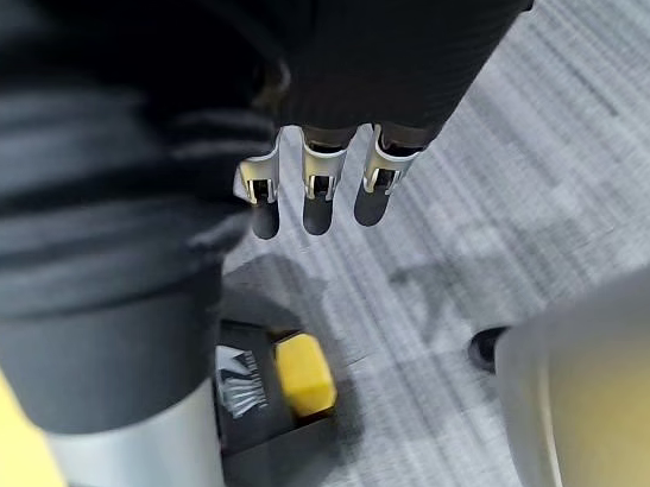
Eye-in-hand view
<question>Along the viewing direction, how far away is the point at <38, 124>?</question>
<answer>Approximately 0.037 meters.</answer>
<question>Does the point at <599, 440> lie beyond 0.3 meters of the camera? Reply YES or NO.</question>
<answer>NO</answer>
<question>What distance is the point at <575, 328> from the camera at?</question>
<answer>That's 0.135 meters.</answer>
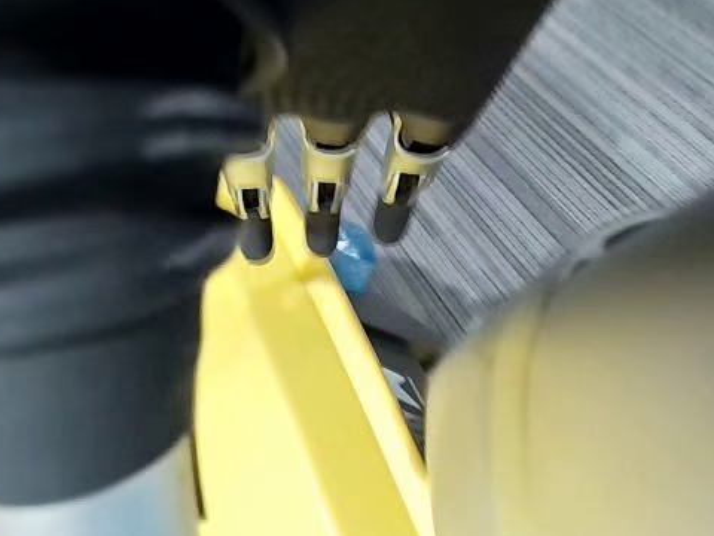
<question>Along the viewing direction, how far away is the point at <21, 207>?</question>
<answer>Approximately 0.038 meters.</answer>
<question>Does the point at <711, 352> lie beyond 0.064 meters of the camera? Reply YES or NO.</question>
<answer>YES</answer>
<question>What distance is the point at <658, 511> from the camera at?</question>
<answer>That's 0.109 meters.</answer>
